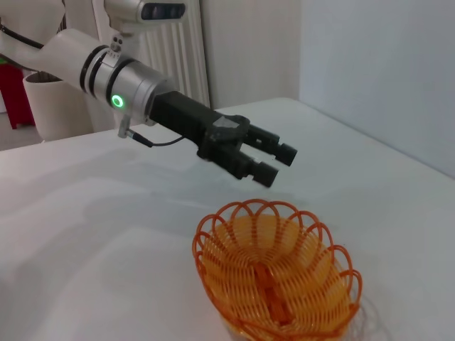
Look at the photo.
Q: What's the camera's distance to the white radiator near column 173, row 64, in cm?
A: Approximately 171 centimeters.
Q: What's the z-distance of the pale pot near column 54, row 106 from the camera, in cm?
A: The camera is 179 centimeters from the pale pot near column 54, row 106.
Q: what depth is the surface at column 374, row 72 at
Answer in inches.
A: It's 25 inches away.
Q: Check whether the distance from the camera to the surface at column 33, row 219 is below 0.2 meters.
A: no
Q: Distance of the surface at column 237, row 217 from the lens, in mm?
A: That's 471 millimeters.
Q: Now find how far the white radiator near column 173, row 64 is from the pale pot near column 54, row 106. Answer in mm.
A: Around 534 millimeters.
